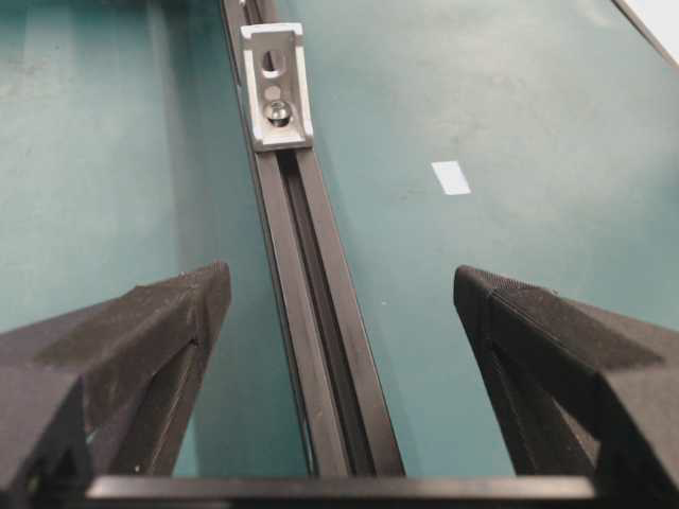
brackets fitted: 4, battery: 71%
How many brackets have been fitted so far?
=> So far, 4 brackets have been fitted.
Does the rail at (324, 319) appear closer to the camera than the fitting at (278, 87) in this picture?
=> yes
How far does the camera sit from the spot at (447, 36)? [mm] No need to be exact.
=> around 322 millimeters
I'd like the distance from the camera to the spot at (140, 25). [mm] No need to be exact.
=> around 305 millimeters
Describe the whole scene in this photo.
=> A dark slotted metal bar runs across a green surface, with a silver bracket fixed to it by a screw near the far end. Two dark gripper fingers reach in from the lower left and lower right. A small white rectangular patch is visible on the surface to the right of the bar.
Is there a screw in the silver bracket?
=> Yes, there is.
